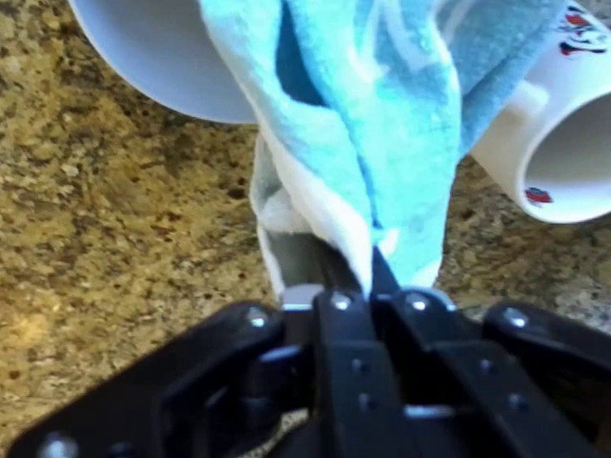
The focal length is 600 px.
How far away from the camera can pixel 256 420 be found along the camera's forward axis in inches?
4.86

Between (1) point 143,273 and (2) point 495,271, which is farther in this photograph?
(2) point 495,271

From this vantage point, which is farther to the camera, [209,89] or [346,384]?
[209,89]

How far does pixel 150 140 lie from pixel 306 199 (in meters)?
0.242

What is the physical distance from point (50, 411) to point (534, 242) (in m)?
0.452

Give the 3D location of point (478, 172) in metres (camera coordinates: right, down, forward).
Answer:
(0.124, -0.041, 0.451)

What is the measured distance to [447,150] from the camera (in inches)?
6.06

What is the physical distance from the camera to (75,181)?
36.8 cm

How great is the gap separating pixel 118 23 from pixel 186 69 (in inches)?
1.70

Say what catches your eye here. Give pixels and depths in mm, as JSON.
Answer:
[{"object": "towel", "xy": [366, 70], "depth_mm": 144}]

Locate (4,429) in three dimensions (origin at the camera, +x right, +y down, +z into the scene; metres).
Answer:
(-0.283, 0.190, 0.538)

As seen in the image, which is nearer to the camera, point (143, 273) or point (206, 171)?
point (206, 171)

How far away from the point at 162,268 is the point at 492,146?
9.75 inches

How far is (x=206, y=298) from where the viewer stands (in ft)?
1.573

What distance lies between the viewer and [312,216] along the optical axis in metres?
0.148

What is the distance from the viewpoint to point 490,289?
0.548 metres

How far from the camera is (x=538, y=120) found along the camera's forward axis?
0.292 meters

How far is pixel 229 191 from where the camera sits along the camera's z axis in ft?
1.334
